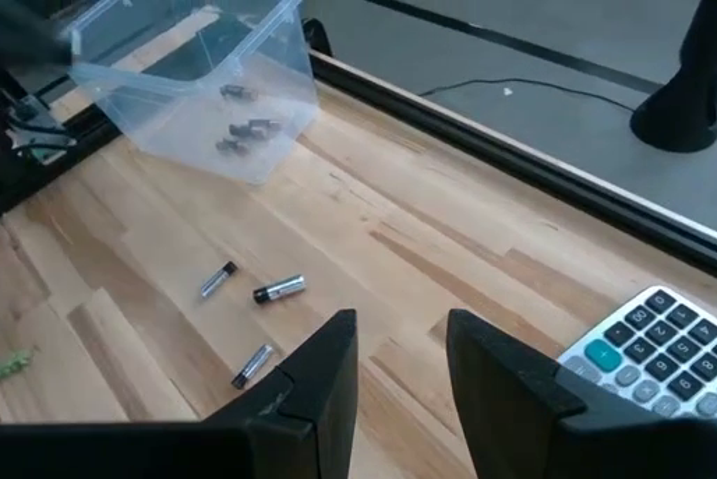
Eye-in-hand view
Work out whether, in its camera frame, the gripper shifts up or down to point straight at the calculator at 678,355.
Down.
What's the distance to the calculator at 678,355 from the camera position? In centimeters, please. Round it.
~31 cm.
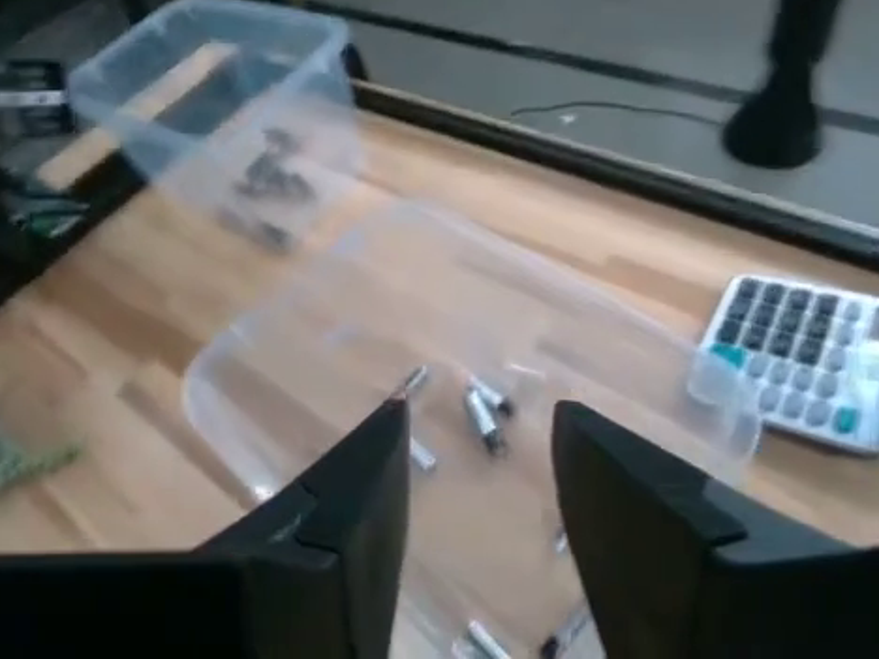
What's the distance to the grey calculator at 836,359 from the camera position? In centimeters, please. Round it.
~39 cm.
